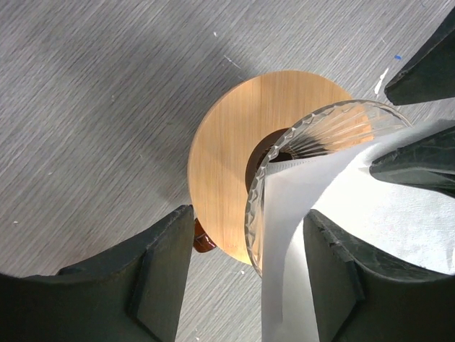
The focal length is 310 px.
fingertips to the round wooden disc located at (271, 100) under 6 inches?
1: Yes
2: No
1
